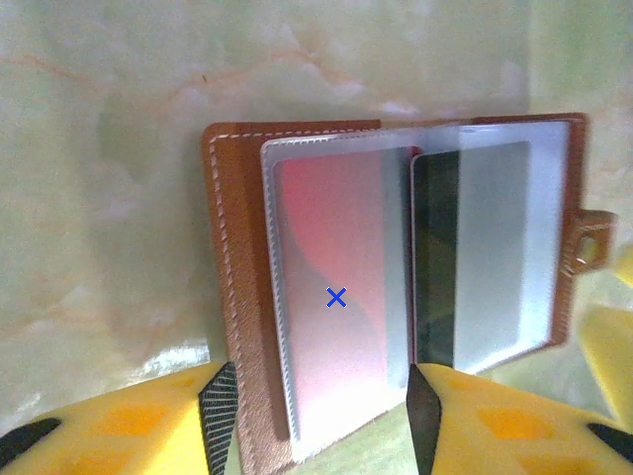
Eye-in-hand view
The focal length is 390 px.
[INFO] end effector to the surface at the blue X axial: 1.0 inches
